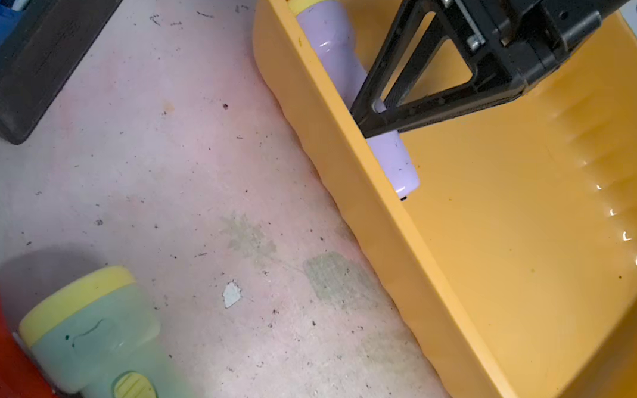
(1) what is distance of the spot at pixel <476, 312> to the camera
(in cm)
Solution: 25.6
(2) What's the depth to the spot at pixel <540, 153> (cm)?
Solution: 32.3
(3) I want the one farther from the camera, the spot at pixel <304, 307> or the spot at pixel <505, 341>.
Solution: spot at pixel <505, 341>
